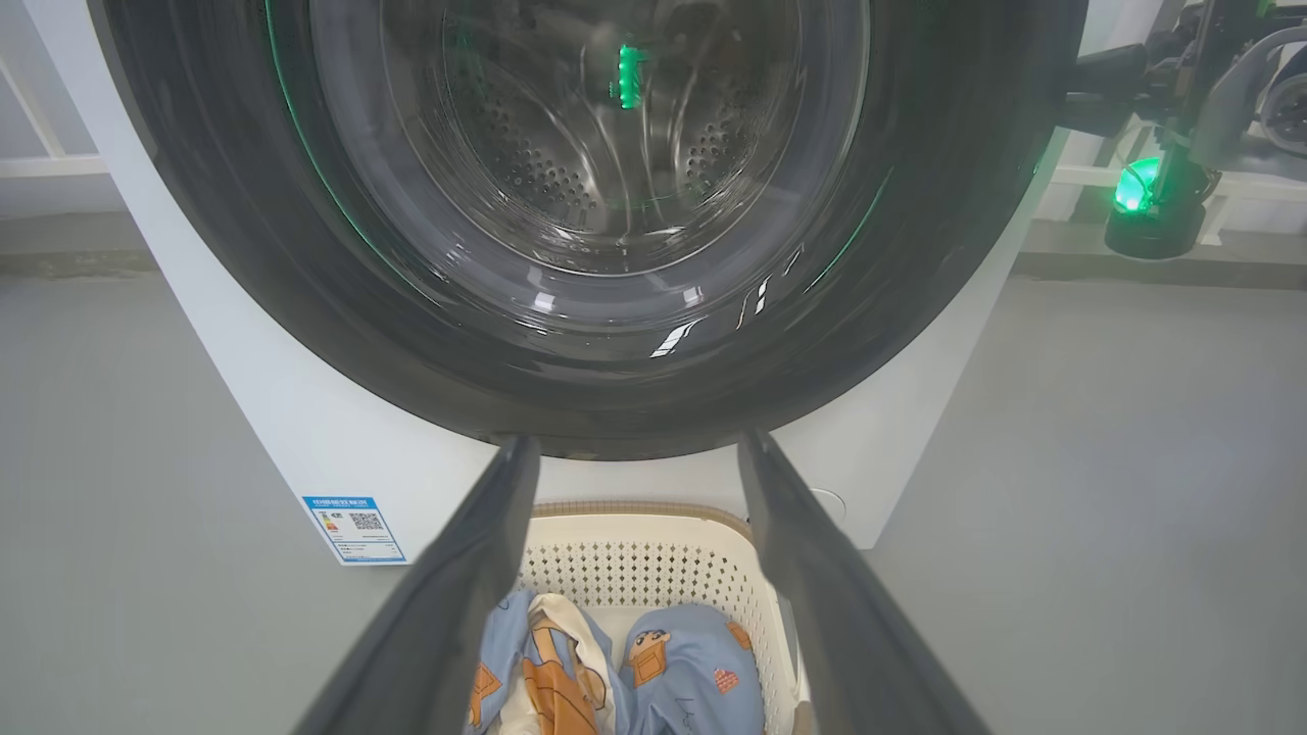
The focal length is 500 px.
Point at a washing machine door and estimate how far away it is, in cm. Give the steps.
Position in the image: (256, 256)
Edges: (198, 230), (1001, 230)
Size in the image = 1001 − 198 = 803 px
True size ≈ 45.8 cm
Depth = focal length × true size ÷ size in the image = 500 × 45.8 ÷ 803 = 28.5 cm
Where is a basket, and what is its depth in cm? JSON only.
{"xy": [655, 551], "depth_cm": 47.5}
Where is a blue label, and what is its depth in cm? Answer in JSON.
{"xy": [354, 528], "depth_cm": 49.0}
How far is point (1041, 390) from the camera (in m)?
0.83
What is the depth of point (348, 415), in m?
0.40
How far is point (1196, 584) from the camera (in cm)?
53.1
